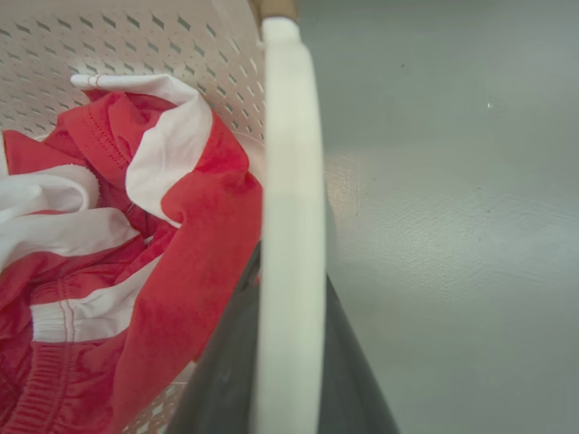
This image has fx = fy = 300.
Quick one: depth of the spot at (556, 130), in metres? I'd estimate 0.170 metres.
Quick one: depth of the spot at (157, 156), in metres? I'd estimate 0.163 metres.
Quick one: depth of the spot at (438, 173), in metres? I'd estimate 0.183 metres.
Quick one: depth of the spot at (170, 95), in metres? I'd estimate 0.184 metres.
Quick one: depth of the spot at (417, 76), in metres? I'd estimate 0.193 metres.
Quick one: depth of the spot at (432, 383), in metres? I'd estimate 0.167 metres.
